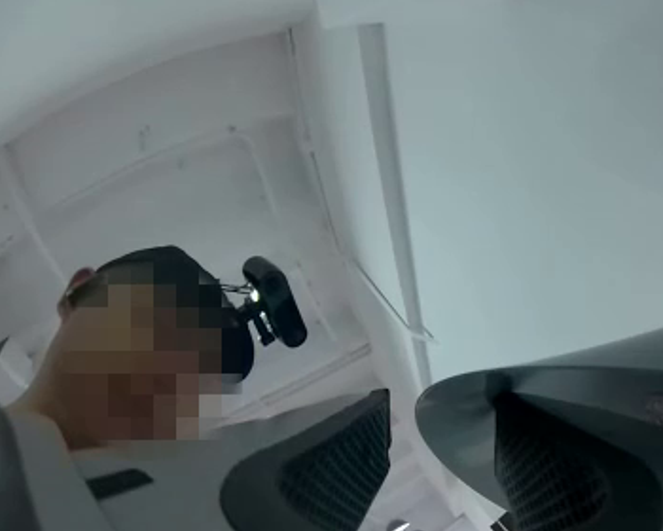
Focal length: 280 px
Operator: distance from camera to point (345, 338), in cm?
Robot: 287.9 cm
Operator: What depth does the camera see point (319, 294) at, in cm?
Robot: 250.5 cm
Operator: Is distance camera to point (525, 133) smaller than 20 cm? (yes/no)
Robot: No
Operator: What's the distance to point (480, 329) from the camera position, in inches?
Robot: 29.9 in
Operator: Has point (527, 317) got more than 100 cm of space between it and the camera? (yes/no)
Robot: No
